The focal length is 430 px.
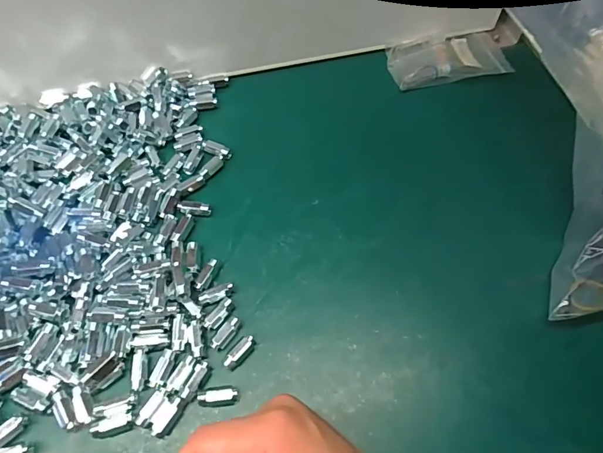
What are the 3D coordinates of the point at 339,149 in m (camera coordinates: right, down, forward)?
(0.037, -0.074, 0.415)

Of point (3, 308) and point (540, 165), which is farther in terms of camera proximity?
point (540, 165)

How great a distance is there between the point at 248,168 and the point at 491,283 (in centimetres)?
23.3

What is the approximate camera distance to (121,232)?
1.185 feet

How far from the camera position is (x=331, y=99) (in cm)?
45.0

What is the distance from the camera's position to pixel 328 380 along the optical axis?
0.31m

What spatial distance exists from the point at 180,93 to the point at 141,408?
0.962 ft

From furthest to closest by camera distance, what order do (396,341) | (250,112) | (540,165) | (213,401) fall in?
(250,112) → (540,165) → (396,341) → (213,401)

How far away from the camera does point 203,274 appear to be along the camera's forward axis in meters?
0.34

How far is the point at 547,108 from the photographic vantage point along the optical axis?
0.41 metres

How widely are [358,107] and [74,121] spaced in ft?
0.91

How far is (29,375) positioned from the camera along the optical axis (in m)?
0.30

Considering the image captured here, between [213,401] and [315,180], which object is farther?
[315,180]

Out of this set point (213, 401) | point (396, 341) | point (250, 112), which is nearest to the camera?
point (213, 401)

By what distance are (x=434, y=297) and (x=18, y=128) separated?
0.40 meters

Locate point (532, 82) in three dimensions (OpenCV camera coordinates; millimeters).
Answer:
(232, -144, 434)

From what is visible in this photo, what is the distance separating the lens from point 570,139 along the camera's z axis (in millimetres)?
391

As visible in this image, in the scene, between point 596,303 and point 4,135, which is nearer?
point 596,303

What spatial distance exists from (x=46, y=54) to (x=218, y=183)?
0.20m

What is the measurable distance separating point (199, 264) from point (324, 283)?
0.337ft

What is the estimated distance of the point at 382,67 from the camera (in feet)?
1.54

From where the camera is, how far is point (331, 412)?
11.95 inches

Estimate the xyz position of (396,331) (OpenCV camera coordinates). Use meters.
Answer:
(0.073, 0.080, 0.331)
